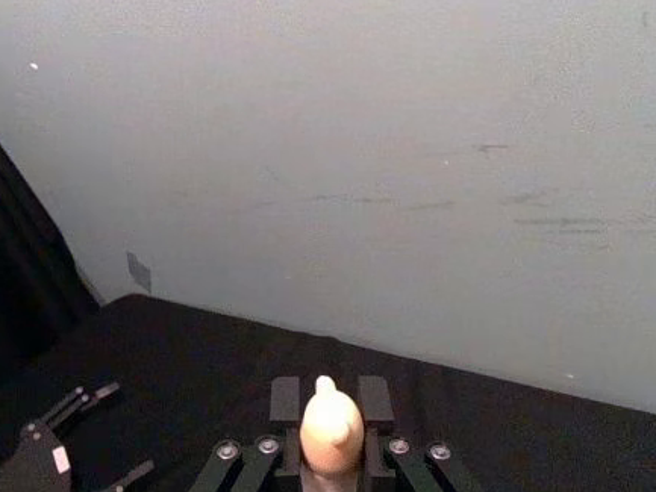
Input: I need to know if the spot at x=81, y=170 is closer than 0.4m to the camera.
A. No
B. Yes
Output: A. No
Input: Please give distance of the spot at x=20, y=152 from the spot at x=374, y=483.
A. 0.915m
B. 1.849m
C. 3.736m
D. 0.453m
Output: A. 0.915m
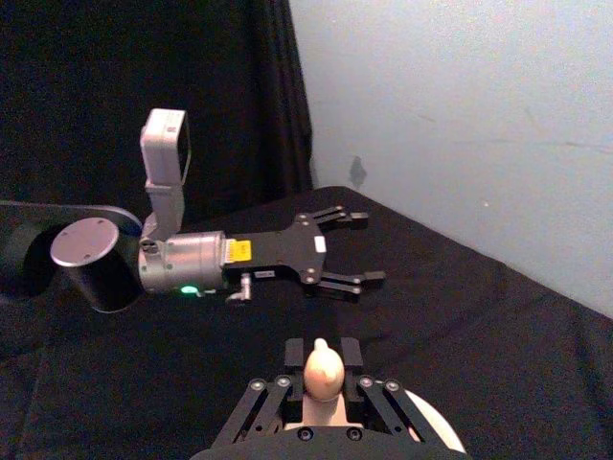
Input: I need to know if the spot at x=567, y=102 is closer than 1m to the camera.
A. No
B. Yes
Output: B. Yes
Input: Please give distance of the spot at x=465, y=434 from the spot at x=576, y=258.
A. 0.254m
B. 0.139m
Output: A. 0.254m
